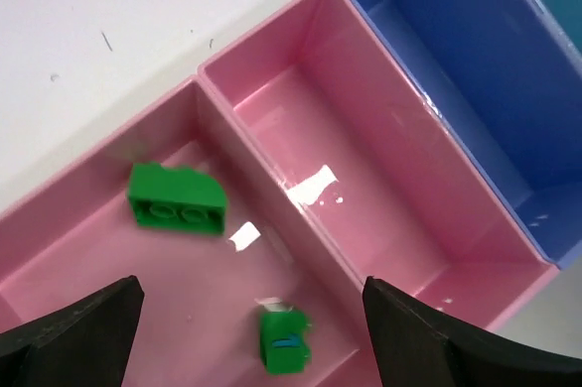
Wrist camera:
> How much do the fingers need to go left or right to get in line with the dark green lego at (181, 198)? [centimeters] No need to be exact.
4 centimeters to the left.
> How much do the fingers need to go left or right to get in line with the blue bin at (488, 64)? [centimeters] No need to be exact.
13 centimeters to the right.
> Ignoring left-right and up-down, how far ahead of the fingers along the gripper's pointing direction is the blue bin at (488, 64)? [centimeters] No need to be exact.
Roughly 13 centimeters.
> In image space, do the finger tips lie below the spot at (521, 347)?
No.
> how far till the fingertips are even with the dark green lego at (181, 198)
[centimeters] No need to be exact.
Roughly 6 centimeters.
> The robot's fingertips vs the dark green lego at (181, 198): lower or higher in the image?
Lower.
